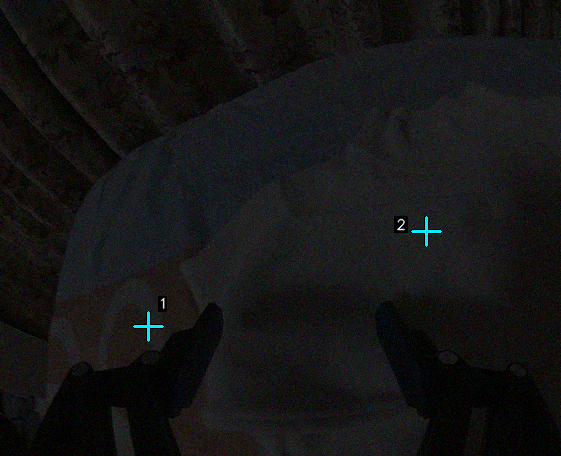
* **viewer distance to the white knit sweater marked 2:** 5 inches
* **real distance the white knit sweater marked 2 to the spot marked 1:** 8 inches
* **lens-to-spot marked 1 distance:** 7 inches
